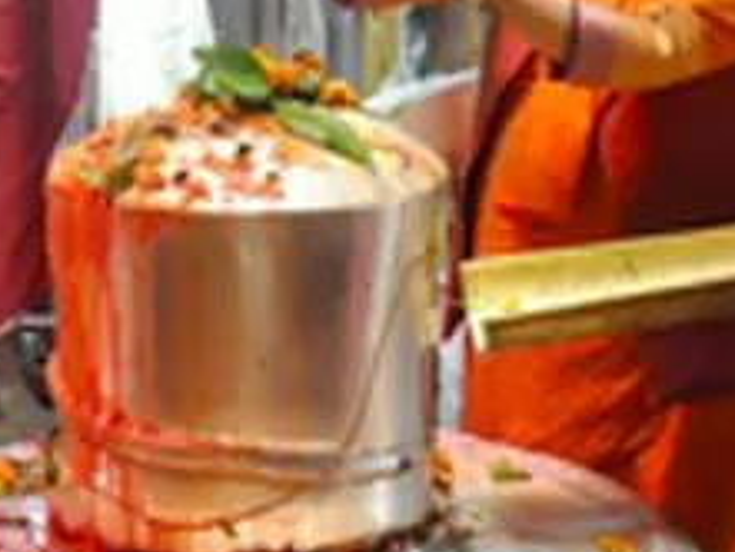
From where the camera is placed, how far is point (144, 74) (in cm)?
550

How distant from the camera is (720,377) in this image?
10.3 ft

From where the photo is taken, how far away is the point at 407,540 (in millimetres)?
2492

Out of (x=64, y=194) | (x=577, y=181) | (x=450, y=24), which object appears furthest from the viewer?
(x=450, y=24)

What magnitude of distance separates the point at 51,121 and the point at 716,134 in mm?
2759

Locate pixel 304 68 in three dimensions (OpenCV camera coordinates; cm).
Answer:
(-8, -26, 257)

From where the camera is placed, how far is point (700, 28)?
2.91 meters

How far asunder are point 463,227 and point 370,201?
0.97 metres

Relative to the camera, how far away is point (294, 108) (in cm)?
245

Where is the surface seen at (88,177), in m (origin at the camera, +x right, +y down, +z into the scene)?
(-0.32, -0.11, 2.39)

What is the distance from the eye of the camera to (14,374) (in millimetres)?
5615

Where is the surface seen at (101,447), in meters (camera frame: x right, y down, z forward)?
(-0.31, 0.20, 2.41)

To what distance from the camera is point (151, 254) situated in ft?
7.56

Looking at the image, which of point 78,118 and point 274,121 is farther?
point 78,118

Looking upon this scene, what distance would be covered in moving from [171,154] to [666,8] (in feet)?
2.85

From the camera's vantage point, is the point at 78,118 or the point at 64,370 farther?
the point at 78,118

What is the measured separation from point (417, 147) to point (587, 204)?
25.3 inches

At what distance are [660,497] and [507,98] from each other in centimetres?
65

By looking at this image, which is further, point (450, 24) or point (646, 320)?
point (450, 24)

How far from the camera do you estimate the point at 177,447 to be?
234cm

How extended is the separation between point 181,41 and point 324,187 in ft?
10.6

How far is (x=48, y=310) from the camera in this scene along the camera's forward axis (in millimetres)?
5558

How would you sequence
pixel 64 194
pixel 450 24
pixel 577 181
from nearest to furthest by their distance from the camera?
pixel 64 194
pixel 577 181
pixel 450 24
